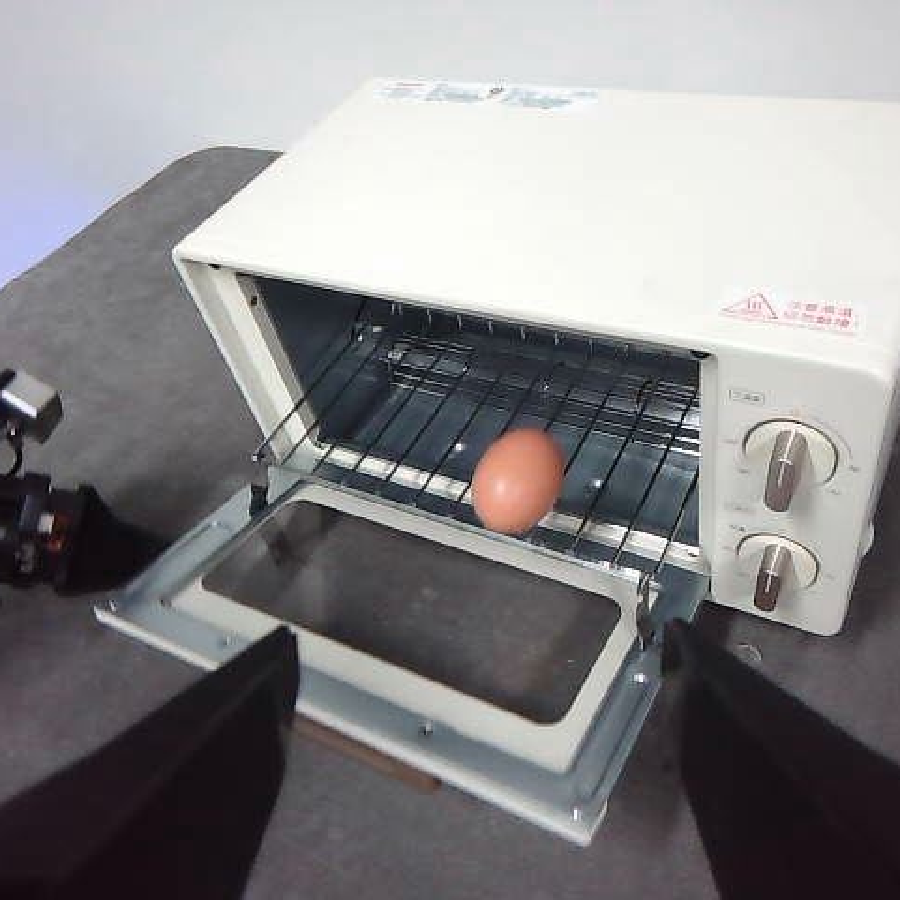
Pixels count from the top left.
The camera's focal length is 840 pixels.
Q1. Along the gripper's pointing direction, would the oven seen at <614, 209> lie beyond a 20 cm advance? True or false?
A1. True.

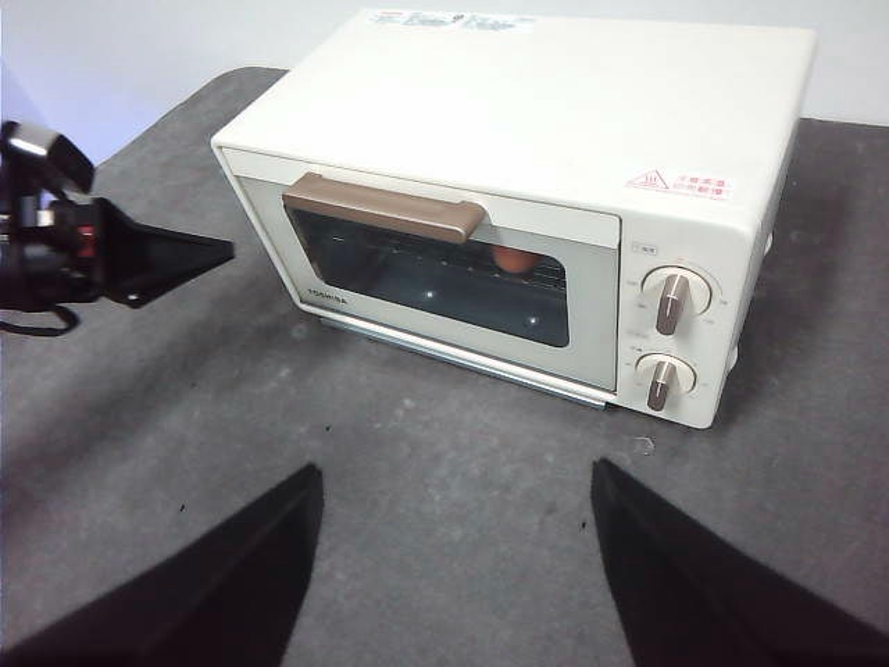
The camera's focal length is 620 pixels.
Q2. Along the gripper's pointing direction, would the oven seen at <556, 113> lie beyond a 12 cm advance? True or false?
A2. True.

